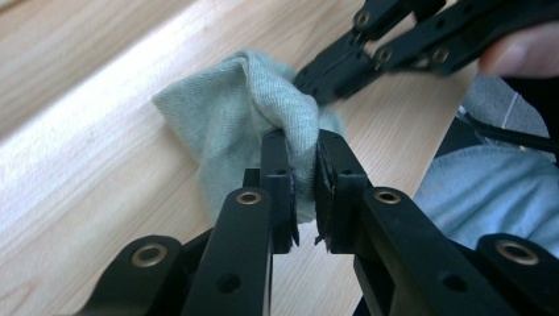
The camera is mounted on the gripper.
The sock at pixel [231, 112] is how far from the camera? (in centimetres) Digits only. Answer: 10.5
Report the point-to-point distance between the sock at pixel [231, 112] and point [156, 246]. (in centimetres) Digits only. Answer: 5.7
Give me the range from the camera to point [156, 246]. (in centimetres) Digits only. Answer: 6.1
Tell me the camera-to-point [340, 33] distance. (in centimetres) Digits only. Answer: 19.1
